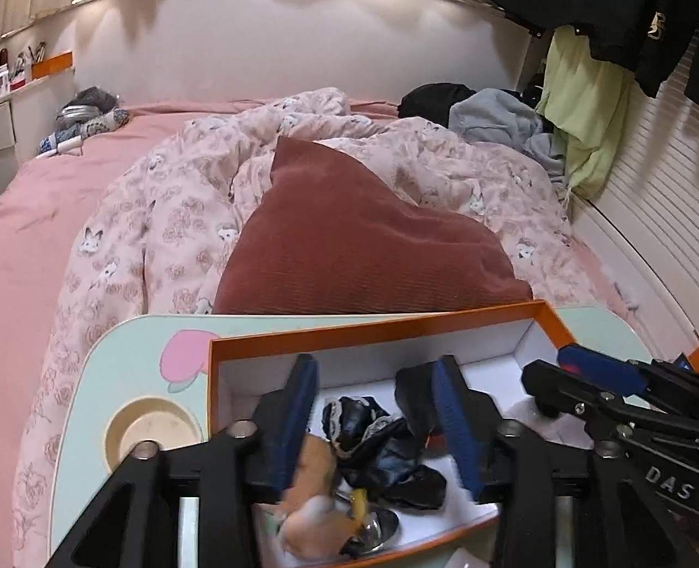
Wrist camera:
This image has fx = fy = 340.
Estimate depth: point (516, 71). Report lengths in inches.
40.8 in
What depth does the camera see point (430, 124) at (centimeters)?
96.2 cm
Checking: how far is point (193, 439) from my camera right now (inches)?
7.6 in
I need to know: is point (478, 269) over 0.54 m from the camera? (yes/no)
no
